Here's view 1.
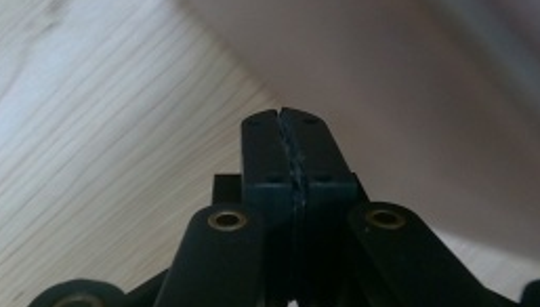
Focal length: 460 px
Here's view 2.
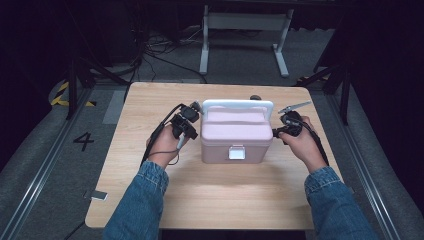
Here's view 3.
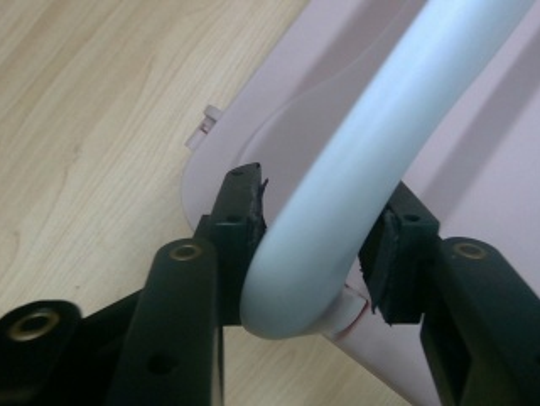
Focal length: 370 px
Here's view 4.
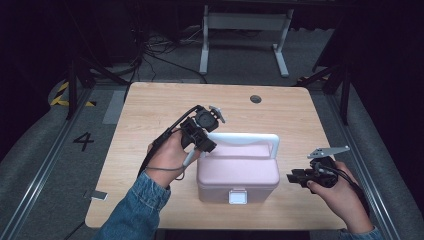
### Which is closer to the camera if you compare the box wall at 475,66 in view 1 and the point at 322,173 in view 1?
the point at 322,173 in view 1

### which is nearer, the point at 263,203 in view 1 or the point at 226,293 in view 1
the point at 226,293 in view 1

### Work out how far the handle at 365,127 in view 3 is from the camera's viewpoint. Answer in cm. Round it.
8 centimetres

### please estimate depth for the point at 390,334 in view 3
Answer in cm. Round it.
15 centimetres

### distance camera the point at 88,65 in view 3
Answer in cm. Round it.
30 centimetres

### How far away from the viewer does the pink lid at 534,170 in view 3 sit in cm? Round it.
17 centimetres

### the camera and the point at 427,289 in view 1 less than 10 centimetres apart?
yes

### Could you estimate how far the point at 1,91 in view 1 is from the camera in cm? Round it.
17 centimetres

